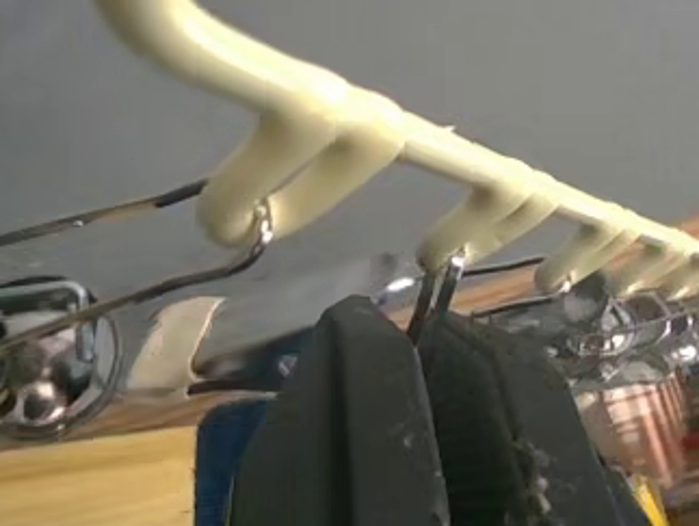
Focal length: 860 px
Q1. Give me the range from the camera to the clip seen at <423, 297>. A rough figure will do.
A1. 4 in

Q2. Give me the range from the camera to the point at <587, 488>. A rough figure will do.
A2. 3 in

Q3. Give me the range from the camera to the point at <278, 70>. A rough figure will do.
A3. 3 in

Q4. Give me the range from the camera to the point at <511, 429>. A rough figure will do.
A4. 3 in

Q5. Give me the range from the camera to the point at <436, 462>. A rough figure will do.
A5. 3 in

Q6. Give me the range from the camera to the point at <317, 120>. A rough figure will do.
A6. 3 in

